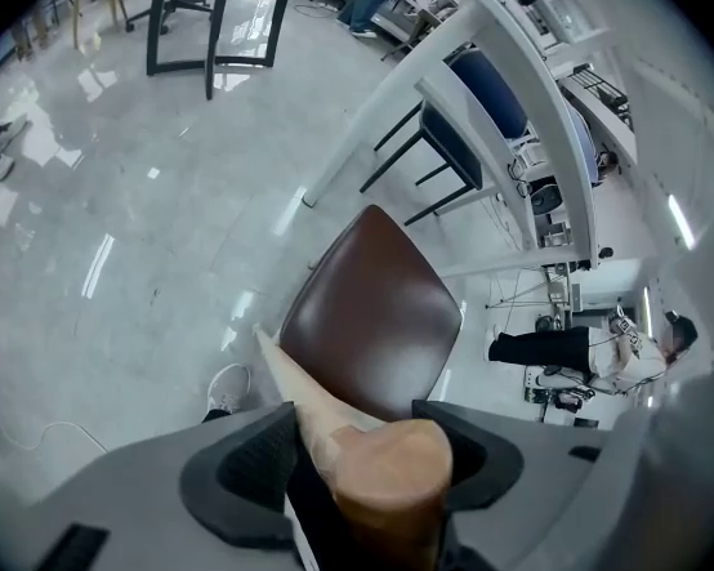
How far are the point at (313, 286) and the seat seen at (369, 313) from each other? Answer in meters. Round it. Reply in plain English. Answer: The straight-line distance between the point at (313, 286) and the seat seen at (369, 313) is 0.11 m.
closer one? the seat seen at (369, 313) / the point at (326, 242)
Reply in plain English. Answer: In the depth comparison of the seat seen at (369, 313) and the point at (326, 242), the closer one is the seat seen at (369, 313).
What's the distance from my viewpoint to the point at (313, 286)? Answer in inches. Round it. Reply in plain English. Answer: The point at (313, 286) is at a depth of 11 in.
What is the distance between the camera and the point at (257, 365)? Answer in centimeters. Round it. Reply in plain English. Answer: From where the picture was taken, the point at (257, 365) is about 58 cm away.
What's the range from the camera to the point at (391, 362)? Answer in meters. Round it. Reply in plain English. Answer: From the viewpoint of this photo, the point at (391, 362) is 0.35 m away.
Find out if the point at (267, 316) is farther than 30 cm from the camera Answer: Yes
